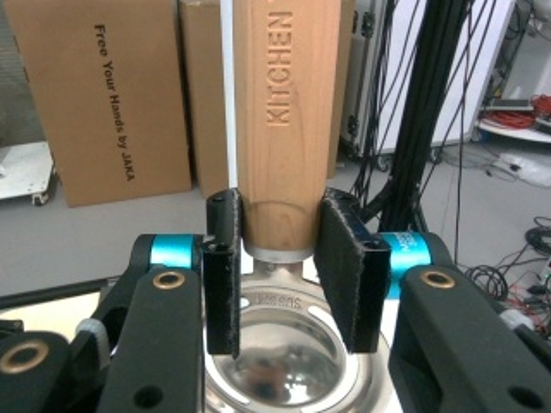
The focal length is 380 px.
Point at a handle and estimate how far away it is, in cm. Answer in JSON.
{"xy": [284, 30], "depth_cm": 8.7}
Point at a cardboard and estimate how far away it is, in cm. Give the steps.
Pixel: (97, 45)
Edges: (36, 103), (180, 91)
Size in pixels = sqrt((180 - 36)^2 + (103 - 91)^2) = 144 px
Physical size ≈ 61.8 cm
Depth = focal length * physical size / size in pixels = 380 * 61.8 / 144 = 163.1 cm
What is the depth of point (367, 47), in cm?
183.0
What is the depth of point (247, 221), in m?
0.112
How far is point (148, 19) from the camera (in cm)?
152.8
